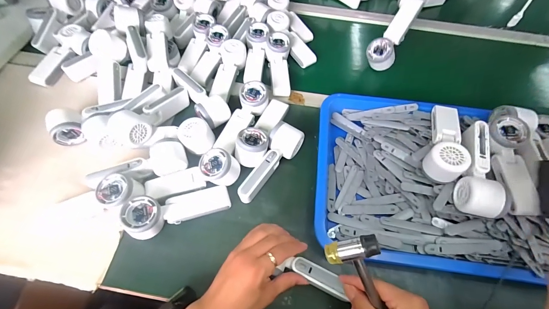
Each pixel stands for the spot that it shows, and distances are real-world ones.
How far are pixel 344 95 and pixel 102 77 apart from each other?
1.721 ft

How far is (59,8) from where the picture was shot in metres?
0.640

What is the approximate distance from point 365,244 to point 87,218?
17.57 inches

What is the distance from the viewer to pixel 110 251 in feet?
1.365

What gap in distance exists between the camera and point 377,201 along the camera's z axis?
0.455 metres

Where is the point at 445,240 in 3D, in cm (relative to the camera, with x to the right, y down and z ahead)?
(27.1, 13.6, 40.6)

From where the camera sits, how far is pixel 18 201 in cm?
46.5

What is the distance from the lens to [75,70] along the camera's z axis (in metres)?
0.574

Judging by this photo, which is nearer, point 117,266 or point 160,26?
point 117,266

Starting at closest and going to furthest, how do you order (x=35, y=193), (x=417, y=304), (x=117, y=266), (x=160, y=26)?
(x=417, y=304) < (x=117, y=266) < (x=35, y=193) < (x=160, y=26)

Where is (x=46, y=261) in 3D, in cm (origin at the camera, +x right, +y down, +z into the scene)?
(-38.0, 17.8, 42.7)

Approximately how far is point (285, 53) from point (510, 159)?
48.9 centimetres

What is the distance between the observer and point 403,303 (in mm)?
297

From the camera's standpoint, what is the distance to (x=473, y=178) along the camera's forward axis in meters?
0.401

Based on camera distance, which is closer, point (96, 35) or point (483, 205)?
point (483, 205)

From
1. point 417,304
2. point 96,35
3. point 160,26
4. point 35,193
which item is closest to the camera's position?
point 417,304

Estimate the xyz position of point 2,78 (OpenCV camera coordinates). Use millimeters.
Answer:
(-645, -179, 606)

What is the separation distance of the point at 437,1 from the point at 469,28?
196 millimetres

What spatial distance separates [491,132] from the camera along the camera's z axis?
0.446 meters

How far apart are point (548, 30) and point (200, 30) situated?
4.309 ft

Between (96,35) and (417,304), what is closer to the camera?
(417,304)

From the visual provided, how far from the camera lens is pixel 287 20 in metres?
0.657

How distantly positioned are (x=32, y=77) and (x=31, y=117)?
0.162 meters
